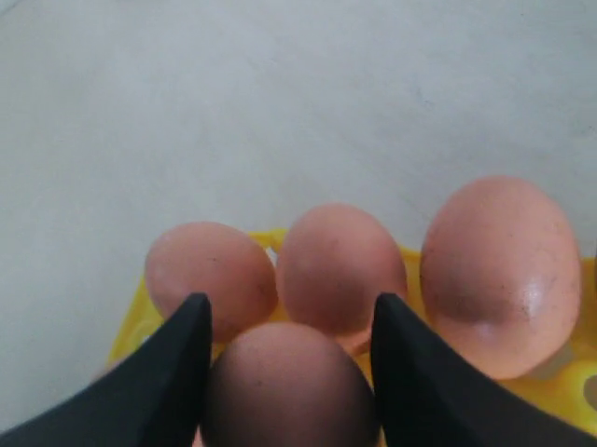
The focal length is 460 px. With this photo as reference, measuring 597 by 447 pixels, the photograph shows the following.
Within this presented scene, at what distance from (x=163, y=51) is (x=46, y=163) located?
0.432ft

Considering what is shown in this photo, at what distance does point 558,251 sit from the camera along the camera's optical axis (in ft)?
0.376

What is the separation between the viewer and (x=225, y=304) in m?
0.154

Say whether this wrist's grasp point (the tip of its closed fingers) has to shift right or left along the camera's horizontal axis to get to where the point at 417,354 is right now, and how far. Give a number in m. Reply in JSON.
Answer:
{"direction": "right", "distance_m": 0.023}

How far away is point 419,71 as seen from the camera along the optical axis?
0.875ft

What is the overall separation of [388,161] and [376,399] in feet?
0.482

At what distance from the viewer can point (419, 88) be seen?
0.851 feet

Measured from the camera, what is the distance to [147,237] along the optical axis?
275mm

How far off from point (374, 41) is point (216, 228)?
0.616 ft

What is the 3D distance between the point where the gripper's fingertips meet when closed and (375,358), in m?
0.022

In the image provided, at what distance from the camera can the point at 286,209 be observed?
0.810ft

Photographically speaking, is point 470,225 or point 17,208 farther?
point 17,208

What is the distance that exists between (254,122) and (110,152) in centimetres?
11.7

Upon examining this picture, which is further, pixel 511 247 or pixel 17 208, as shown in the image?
pixel 17 208

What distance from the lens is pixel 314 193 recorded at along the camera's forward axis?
0.808 feet

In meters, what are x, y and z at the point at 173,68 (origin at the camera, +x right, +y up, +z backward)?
(-0.100, 0.110, -0.371)

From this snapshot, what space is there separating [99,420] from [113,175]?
0.279 meters

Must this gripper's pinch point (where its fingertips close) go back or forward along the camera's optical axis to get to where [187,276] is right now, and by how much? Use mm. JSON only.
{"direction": "forward", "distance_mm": 34}

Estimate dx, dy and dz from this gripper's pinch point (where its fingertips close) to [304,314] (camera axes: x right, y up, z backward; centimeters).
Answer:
(0.3, -0.1, -1.8)

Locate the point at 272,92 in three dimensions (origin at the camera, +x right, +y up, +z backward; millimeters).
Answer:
(-16, 75, -307)

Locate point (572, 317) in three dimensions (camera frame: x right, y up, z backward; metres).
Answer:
(0.069, -0.028, -0.117)

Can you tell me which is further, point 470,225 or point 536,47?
point 536,47

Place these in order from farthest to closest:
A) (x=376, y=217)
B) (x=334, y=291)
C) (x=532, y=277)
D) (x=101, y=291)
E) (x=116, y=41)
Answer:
1. (x=116, y=41)
2. (x=101, y=291)
3. (x=376, y=217)
4. (x=334, y=291)
5. (x=532, y=277)

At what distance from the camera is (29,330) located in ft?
0.877

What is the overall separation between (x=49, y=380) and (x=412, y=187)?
211 mm

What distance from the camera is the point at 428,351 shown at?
8.8 cm

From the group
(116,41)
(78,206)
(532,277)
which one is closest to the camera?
(532,277)
